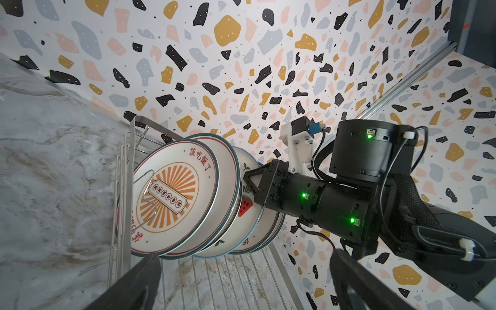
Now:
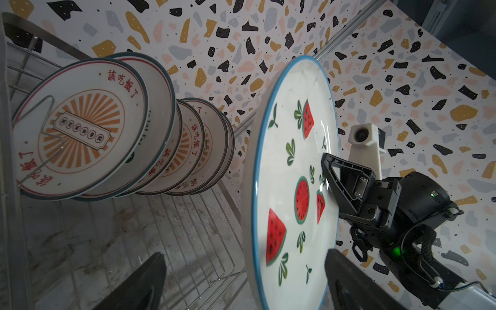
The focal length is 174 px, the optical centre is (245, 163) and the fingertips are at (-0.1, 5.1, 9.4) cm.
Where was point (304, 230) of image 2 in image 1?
out of view
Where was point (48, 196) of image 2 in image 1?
[140, 253]
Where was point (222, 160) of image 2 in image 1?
[275, 220]
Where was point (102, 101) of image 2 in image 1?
[183, 172]
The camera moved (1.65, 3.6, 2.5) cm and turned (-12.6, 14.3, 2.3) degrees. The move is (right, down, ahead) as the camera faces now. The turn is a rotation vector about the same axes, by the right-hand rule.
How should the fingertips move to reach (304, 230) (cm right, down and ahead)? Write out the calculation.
Match in image 1: out of view, so can't triangulate
Depth by eye ≈ 16.6 cm
Right of the camera ≈ 5.7 cm
Down from the camera ≈ 6.0 cm
Offset = (right, down, depth) - fingertips = (5.7, 6.0, 16.6) - (-0.1, 5.1, 9.4) = (5.8, 0.9, 7.2) cm
Would closing now pinch that exact spot? no
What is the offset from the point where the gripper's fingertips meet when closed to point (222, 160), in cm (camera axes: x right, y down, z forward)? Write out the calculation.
Match in image 1: (275, 220)
Lens distortion: small, but non-square pixels can throw off triangulation
Depth by eye ≈ 34.1 cm
Right of the camera = (x - centre x) × depth / focal length = (222 - 245) × 34.1 / 174 = -4.5 cm
Down from the camera = (y - centre y) × depth / focal length = (160 - 163) × 34.1 / 174 = -0.6 cm
Offset = (right, down, depth) - fingertips = (-4.5, -0.6, 34.1) - (-0.1, 5.1, 9.4) = (-4.4, -5.7, 24.7) cm
Would closing now pinch that exact spot? no
